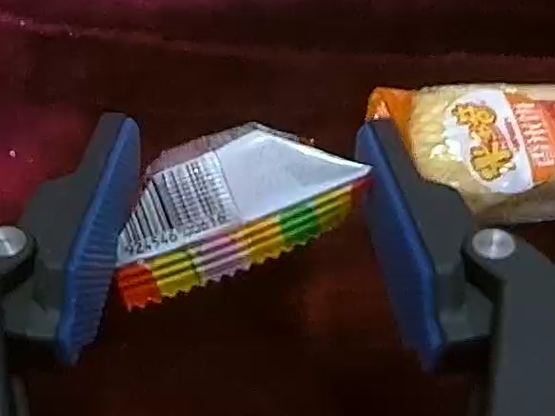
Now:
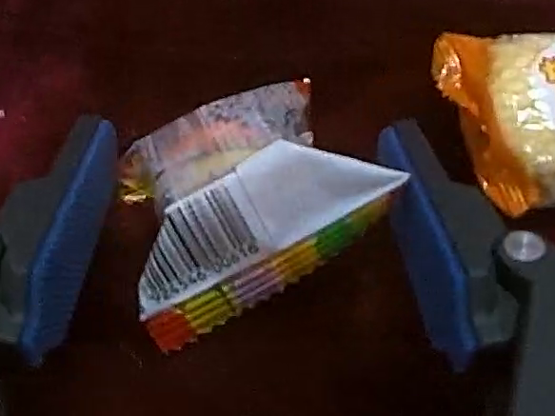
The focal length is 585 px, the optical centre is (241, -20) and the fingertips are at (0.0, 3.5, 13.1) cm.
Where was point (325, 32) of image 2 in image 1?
[279, 89]
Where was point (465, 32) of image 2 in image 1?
[394, 86]
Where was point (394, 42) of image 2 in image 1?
[337, 95]
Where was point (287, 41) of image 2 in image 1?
[248, 97]
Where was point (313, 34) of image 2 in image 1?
[269, 91]
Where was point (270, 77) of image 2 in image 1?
[234, 125]
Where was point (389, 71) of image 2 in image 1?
[332, 119]
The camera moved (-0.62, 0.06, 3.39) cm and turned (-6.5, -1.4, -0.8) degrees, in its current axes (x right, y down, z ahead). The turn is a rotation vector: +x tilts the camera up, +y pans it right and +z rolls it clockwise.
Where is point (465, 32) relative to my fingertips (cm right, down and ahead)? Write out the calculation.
Same point in image 1: (394, 86)
Lens distortion: too large to triangulate
Depth ≈ 15.0 cm
Right of the camera ≈ 6.1 cm
Down from the camera ≈ 1.4 cm
Offset = (right, down, depth) - fingertips = (6.1, 1.4, 15.0) - (0.0, 3.5, 13.1) = (6.1, -2.1, 1.9) cm
Would the fingertips close on that exact spot? no
